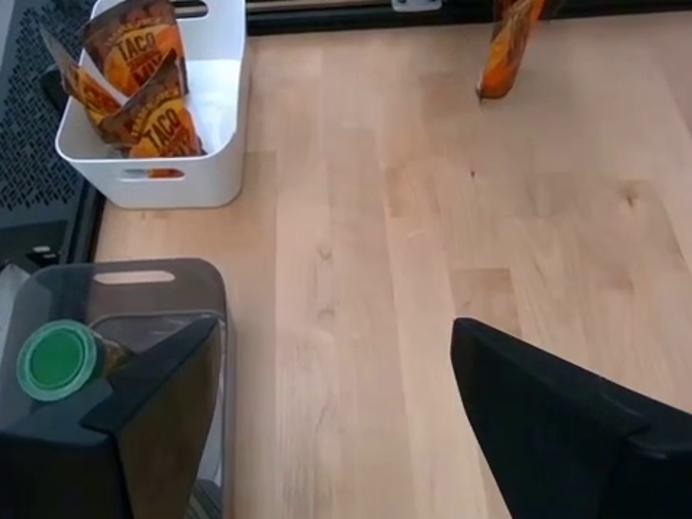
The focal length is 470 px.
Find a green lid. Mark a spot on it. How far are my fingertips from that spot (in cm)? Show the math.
Where the fingertips would meet: pixel (339, 345), depth: about 11.0 cm
Green lid: pixel (57, 357), depth: about 25.4 cm
Ahead = object depth - fingertip depth = 25.4 - 11.0 = 14.4 cm
Right of the fingertips: about -14.0 cm
Down from the fingertips: about 3.2 cm
Total distance = sqrt(ahead^2 + right^2 + down^2) = sqrt(14.4^2 + (-14.0)^2 + 3.2^2) = 20.3 cm
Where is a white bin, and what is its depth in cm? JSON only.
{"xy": [206, 187], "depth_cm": 38.5}
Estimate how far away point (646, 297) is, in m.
0.360
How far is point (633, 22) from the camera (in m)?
0.481
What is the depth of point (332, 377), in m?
0.351
